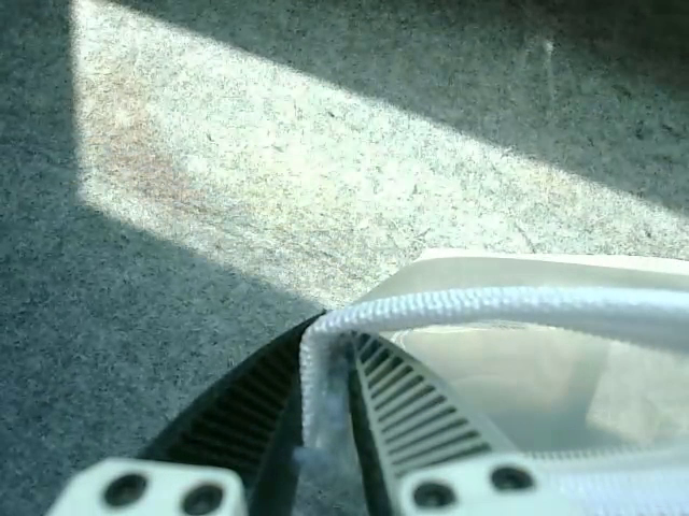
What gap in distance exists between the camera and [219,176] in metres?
0.30

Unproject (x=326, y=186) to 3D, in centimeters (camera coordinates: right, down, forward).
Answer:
(-1.1, -4.5, 30.4)

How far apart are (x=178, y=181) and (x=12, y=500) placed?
0.20 metres

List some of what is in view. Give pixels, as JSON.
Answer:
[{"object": "translucent pouch", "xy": [517, 367]}]

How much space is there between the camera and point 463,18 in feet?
1.08

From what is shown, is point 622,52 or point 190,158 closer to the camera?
point 190,158

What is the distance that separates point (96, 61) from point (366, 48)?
0.572ft

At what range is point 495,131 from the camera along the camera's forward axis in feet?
1.03

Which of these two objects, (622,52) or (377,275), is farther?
(622,52)

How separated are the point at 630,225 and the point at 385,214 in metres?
0.15

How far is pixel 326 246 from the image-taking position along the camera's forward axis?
297mm

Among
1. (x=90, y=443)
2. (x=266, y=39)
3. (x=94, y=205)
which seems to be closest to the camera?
(x=90, y=443)

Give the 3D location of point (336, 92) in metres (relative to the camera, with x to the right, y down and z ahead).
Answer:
(-0.005, -0.107, 0.316)

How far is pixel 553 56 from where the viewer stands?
0.33m

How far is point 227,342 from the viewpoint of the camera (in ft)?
0.94

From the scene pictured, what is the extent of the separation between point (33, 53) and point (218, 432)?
328 millimetres

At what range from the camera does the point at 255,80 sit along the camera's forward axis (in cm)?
31.5

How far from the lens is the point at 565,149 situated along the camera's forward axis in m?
0.32
